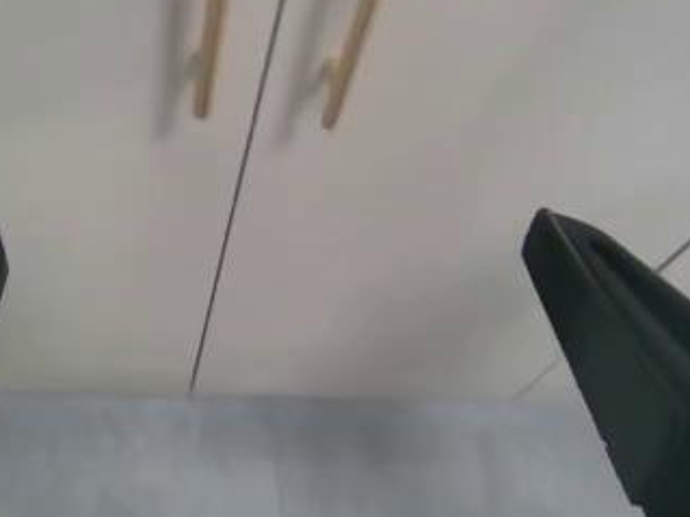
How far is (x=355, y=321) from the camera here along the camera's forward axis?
2.416ft

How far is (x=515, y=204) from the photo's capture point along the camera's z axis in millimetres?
615

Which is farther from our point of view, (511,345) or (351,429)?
(351,429)

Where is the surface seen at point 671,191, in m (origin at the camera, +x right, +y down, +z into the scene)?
(0.266, -0.055, 0.636)

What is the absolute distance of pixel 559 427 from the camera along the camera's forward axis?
1.06m

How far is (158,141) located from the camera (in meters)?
0.48

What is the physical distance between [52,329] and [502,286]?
44.3 cm

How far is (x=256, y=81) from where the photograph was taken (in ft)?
1.49

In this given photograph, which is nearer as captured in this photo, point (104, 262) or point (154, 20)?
point (154, 20)

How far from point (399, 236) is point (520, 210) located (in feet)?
0.33

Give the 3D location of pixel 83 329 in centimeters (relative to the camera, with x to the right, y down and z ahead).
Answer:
(-25.7, 7.1, 65.9)

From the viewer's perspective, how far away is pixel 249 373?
797 mm

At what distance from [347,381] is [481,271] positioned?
9.57 inches

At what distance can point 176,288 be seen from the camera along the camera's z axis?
632 mm

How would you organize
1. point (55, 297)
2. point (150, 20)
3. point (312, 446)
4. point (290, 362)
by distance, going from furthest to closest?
1. point (312, 446)
2. point (290, 362)
3. point (55, 297)
4. point (150, 20)

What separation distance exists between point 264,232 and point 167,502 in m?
0.42

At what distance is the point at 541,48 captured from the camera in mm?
479

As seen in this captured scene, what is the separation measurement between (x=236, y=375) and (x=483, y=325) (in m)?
0.28

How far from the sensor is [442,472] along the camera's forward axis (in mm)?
952

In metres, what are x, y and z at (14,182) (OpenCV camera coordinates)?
(-0.242, -0.056, 0.482)

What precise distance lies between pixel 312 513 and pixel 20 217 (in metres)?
0.54

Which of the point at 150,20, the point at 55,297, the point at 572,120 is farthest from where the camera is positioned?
the point at 55,297

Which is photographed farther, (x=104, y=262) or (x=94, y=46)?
(x=104, y=262)
